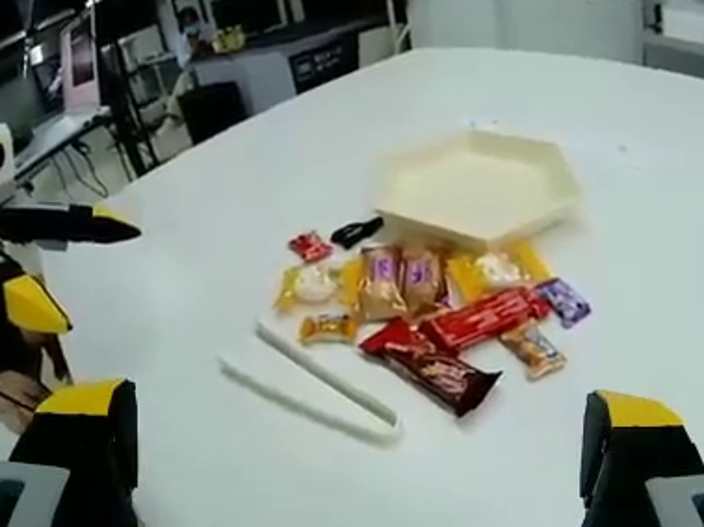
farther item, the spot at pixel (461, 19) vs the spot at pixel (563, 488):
spot at pixel (461, 19)
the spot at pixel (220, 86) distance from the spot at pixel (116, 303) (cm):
249.3
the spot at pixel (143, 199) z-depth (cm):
56.7
